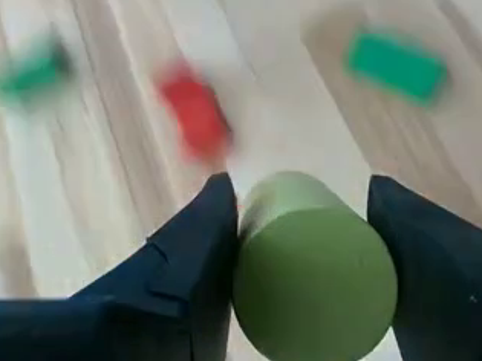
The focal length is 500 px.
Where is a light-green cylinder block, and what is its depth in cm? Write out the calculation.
Position in the image: (314, 274)
Endpoints: (233, 273), (395, 273)
Span in pixels = 395 - 233 = 162 px
Physical span ≈ 2.7 cm
Depth = focal length * physical span / span in pixels = 500 * 2.7 / 162 = 8.3 cm
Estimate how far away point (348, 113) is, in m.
0.327
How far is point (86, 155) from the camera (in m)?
0.390
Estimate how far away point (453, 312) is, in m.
0.069
